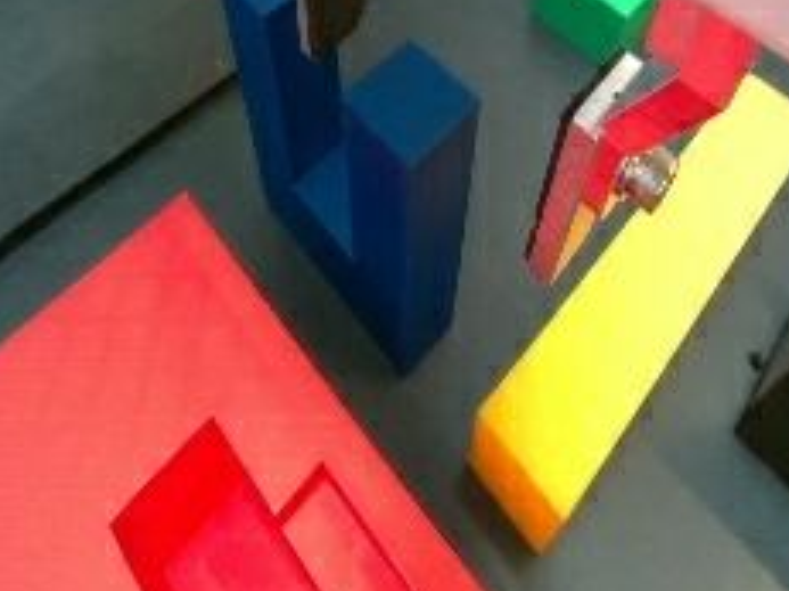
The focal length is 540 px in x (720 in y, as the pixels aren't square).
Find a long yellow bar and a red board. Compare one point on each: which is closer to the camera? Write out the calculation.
Long yellow bar: pixel (558, 411), depth ≈ 18.2 cm
Red board: pixel (83, 415), depth ≈ 16.1 cm
Comparison: 16.1 < 18.2
Closer: red board
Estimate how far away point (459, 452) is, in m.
0.21
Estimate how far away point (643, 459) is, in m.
0.21
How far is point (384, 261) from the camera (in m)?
0.19
